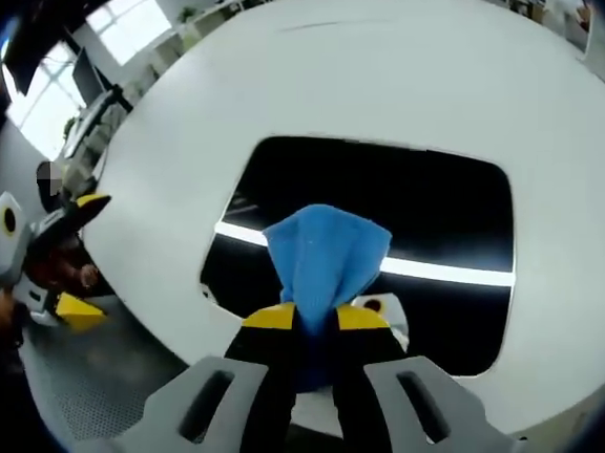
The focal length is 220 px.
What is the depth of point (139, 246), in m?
0.21
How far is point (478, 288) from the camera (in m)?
0.10
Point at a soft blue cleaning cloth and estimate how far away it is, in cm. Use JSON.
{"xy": [328, 251], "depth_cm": 10.7}
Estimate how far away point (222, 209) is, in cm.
19.5
